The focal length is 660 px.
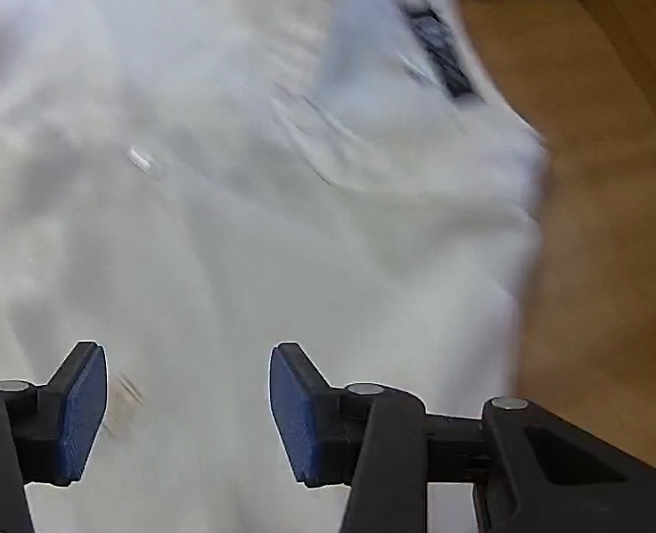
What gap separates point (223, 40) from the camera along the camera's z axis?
0.980 feet

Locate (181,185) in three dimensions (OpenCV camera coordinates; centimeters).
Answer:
(-5.9, -3.3, 26.6)

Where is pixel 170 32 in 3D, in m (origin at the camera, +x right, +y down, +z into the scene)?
(-0.073, -0.112, 0.299)

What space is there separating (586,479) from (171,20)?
0.289 m

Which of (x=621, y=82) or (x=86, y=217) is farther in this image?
(x=621, y=82)

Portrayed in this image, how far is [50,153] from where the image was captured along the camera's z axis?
0.263 metres

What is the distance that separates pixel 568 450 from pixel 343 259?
0.608ft

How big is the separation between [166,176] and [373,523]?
0.729 feet

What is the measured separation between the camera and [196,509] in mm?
216

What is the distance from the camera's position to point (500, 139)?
273 millimetres

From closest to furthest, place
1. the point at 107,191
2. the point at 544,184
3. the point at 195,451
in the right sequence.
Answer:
the point at 195,451
the point at 107,191
the point at 544,184

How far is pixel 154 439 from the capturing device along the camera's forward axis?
22.4 cm

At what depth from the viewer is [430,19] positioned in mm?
315

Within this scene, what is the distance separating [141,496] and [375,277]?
0.120 m

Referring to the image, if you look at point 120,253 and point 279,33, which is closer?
point 120,253

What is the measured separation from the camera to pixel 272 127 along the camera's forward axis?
11.11 inches

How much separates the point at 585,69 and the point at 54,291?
0.960 feet

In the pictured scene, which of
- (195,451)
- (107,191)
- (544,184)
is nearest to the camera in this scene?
(195,451)

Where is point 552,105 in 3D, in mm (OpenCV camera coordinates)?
(118, -79, 324)

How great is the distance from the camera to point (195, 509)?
0.707 ft

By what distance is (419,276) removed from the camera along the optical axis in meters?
0.262

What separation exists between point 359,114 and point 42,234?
5.74 inches
